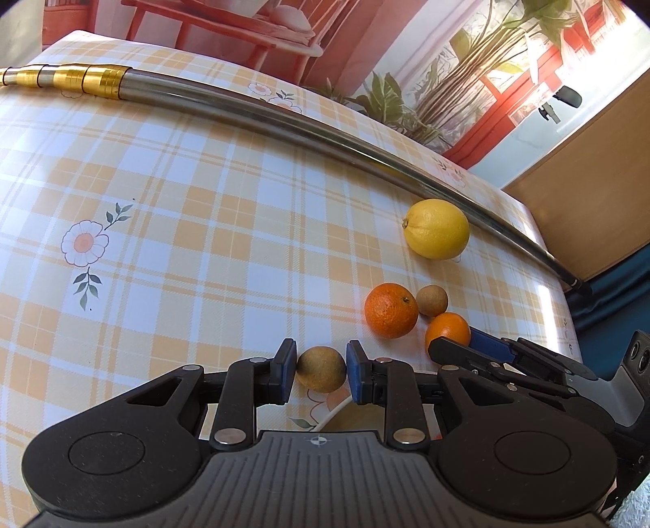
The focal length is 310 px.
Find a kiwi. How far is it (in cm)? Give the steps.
Position in the image: (321, 365)
Edge pixels: (317, 391), (325, 346)
Size in the image = √((325 - 317)² + (391 - 346)²) = 46 px
True size ≈ 2.2 cm
Depth = focal length · true size / size in the image = 310 · 2.2 / 46 = 14.8 cm
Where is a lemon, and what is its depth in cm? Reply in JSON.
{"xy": [436, 228], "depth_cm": 23.0}
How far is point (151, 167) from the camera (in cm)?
17.7
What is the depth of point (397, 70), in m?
0.532
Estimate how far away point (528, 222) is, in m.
0.510
